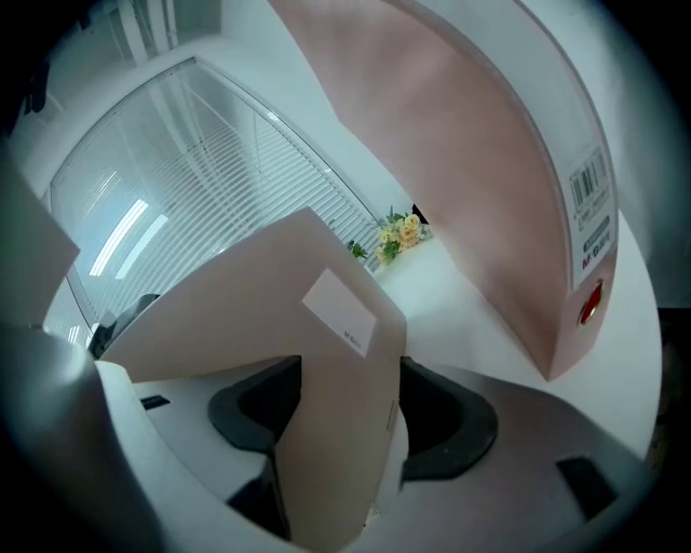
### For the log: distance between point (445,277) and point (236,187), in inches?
25.3 inches.

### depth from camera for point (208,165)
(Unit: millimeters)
400 millimeters.

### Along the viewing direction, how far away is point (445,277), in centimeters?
27.8 centimeters.

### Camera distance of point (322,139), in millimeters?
508 millimeters.

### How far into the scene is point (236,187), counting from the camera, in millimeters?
444 millimeters.

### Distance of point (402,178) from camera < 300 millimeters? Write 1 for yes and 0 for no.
1

